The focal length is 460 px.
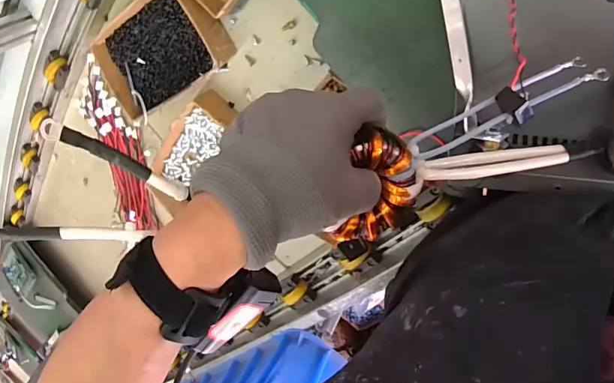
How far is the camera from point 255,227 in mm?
232

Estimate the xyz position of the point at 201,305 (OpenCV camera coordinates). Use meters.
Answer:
(-0.058, 0.061, 0.241)

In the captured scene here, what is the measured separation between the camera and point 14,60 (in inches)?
28.35

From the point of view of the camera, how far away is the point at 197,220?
0.237 metres

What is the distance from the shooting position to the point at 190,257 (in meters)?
0.232

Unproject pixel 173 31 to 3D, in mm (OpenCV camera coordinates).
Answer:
(-197, -221, 612)

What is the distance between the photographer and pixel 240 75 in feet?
2.027

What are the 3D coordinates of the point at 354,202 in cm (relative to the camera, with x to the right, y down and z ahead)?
(2.7, 0.6, 26.4)

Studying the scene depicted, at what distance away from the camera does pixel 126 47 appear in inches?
25.77

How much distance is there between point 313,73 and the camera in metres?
0.569

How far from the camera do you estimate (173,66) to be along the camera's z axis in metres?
0.647

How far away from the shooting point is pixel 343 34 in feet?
1.444
